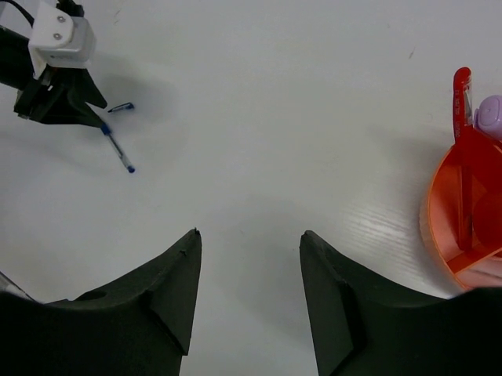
Prompt: To get farther from the red pen at x=463, y=157, which way should the gripper slide sideways in the camera's view, right or left?
Response: Left.

Prompt: As the camera sees it, are both 'the gripper isn't left of the red pen at x=463, y=157' and 'the red pen at x=463, y=157 isn't right of the gripper' true?
Response: No.

